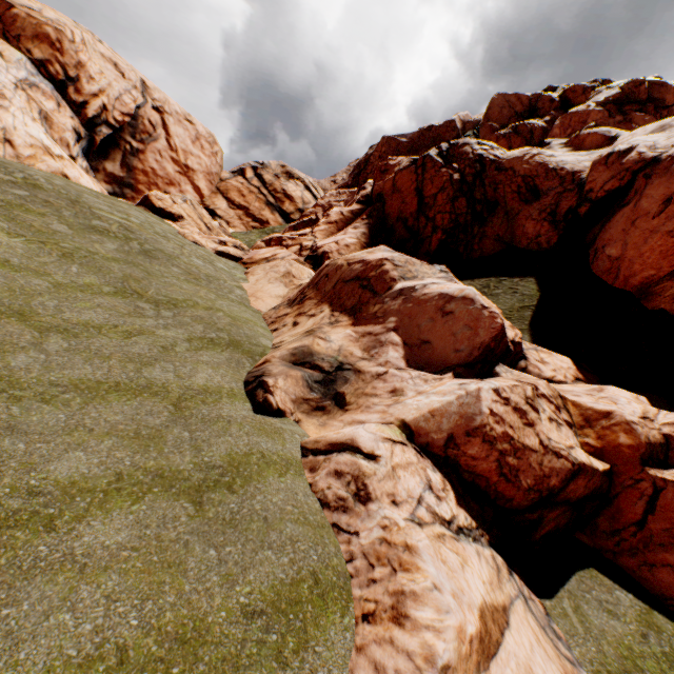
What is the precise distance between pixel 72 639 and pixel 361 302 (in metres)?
13.1

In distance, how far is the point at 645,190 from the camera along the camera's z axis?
65.8 ft

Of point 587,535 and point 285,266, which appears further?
point 285,266

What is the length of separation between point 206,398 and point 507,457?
8.63 metres

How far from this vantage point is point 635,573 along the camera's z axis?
32.4 feet

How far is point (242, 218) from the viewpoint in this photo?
50.2 m

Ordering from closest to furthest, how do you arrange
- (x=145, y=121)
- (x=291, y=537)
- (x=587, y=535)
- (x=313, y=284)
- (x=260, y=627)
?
1. (x=260, y=627)
2. (x=291, y=537)
3. (x=587, y=535)
4. (x=313, y=284)
5. (x=145, y=121)

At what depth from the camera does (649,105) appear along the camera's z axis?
42.9m

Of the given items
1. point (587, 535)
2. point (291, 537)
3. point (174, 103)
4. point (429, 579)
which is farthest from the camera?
point (174, 103)

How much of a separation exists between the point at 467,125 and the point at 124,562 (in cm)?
8617

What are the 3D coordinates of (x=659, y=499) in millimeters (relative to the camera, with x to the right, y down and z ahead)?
(9788, 4934, 10219)

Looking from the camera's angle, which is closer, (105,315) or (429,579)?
(429,579)

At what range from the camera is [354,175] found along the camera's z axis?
64.8 metres

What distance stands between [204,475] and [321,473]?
112 inches

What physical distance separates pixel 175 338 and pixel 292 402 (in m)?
4.96

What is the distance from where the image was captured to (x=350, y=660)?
548 centimetres

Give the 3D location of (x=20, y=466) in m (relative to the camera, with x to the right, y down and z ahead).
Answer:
(-6.06, 2.47, 6.45)

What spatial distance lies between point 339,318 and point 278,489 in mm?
8756

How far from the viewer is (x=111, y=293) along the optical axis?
13.1m

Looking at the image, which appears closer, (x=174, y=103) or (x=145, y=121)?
(x=145, y=121)

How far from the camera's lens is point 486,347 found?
1183 centimetres

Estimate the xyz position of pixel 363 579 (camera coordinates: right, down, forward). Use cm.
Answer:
(52, 474, 658)

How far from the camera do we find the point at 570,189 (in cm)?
2675
